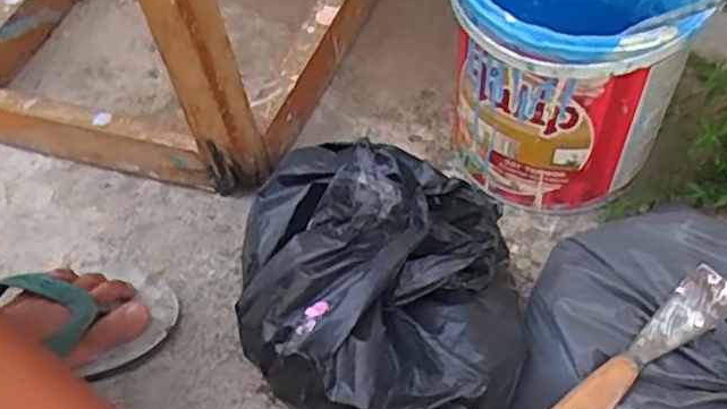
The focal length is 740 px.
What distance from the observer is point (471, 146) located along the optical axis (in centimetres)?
64.5

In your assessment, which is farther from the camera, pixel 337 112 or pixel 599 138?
pixel 337 112

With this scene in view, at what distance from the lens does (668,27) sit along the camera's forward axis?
1.620 ft

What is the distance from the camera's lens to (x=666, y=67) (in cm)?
52.1

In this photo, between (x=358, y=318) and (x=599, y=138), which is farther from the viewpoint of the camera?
(x=599, y=138)

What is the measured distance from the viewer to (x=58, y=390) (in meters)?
0.34

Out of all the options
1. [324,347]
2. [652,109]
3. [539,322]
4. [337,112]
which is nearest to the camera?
[324,347]

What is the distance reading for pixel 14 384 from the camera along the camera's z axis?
0.33m

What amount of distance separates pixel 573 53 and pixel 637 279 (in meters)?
0.16

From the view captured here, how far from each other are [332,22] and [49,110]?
274 mm

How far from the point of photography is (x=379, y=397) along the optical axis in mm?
446

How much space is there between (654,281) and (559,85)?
0.15m

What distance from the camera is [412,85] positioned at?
769mm

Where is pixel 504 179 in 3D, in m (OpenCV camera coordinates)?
(0.120, -0.019, 0.631)

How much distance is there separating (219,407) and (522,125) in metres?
0.32

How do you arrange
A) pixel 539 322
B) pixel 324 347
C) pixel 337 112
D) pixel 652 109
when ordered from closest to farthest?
pixel 324 347 < pixel 539 322 < pixel 652 109 < pixel 337 112

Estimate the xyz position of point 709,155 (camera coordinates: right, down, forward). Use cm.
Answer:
(29.5, -3.9, 62.9)

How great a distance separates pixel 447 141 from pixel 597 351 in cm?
29.1

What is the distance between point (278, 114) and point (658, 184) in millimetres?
345

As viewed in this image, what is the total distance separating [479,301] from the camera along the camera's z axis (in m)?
0.50

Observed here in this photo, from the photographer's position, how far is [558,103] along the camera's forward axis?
54.3 cm

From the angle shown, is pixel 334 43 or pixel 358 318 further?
pixel 334 43

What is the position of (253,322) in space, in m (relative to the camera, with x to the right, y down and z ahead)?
(-0.073, 0.080, 0.489)
